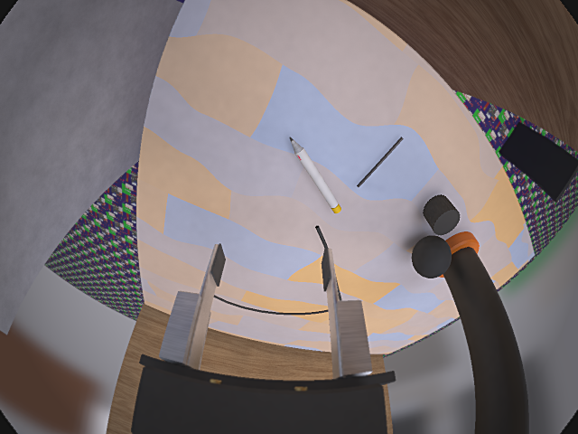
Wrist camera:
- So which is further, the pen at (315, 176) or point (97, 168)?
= point (97, 168)
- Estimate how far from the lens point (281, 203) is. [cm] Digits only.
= 22.6
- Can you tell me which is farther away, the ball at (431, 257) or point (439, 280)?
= point (439, 280)
